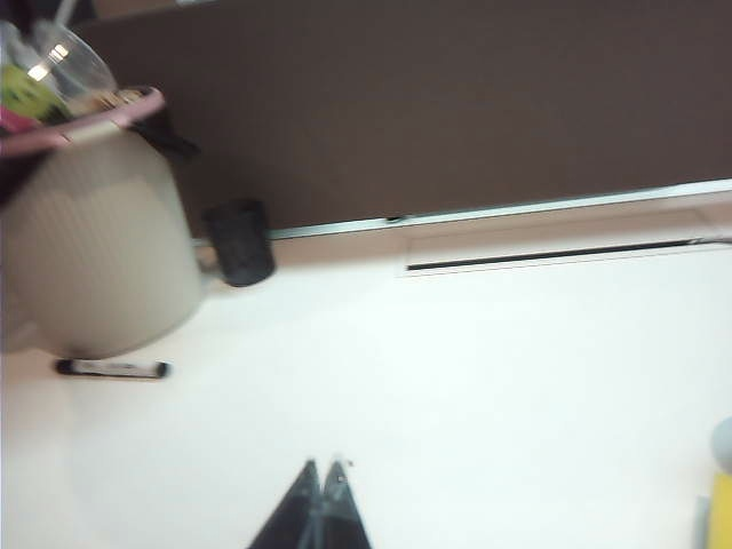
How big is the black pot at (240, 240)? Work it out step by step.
Physical span ≈ 11.7 cm
Opposite edges: (229, 202), (256, 284)
Span in pixels = √((256 − 229)² + (284 − 202)²) = 86 px
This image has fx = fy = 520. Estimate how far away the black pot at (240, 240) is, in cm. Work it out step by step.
Distance from the camera = focal length × physical span / span in pixels = 520 × 11.7 / 86 = 70.7 cm
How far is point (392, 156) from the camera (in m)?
0.718
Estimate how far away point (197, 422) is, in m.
0.478
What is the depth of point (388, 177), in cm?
73.6
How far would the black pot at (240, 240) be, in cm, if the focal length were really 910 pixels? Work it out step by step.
Distance from the camera = focal length × physical span / span in pixels = 910 × 11.7 / 86 = 123.8 cm
